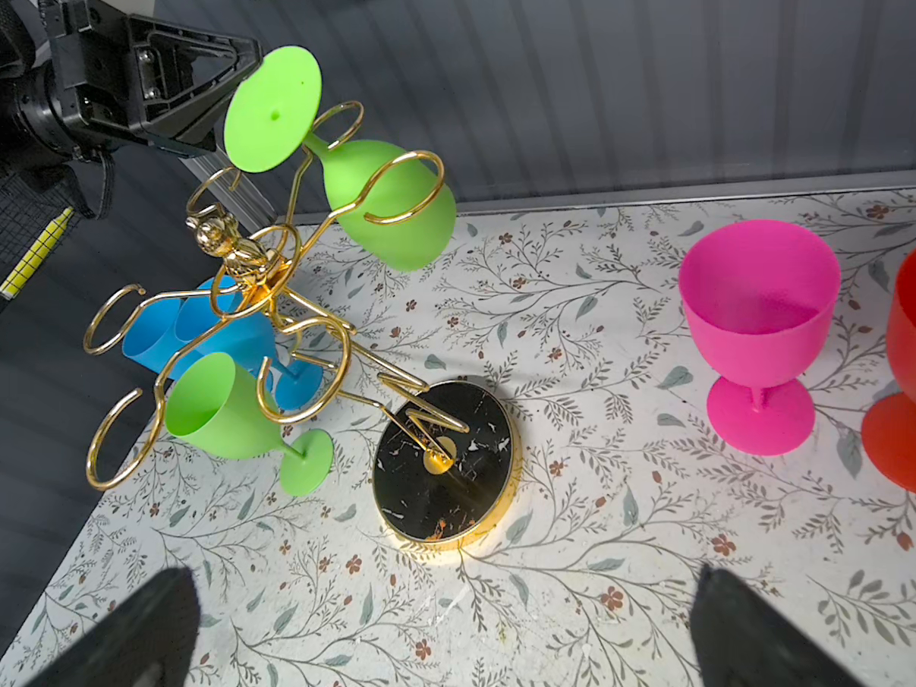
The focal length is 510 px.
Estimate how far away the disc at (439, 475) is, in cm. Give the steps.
Physical span ≈ 15.1 cm
Endpoints: (385, 522), (509, 417)
Apparent span = √((509 − 385)² + (522 − 417)²) = 162 px
Depth = focal length × physical span ÷ apparent span = 510 × 15.1 ÷ 162 = 47.5 cm
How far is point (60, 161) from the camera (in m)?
0.355
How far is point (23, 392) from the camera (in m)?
0.693
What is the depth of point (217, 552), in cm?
58.1
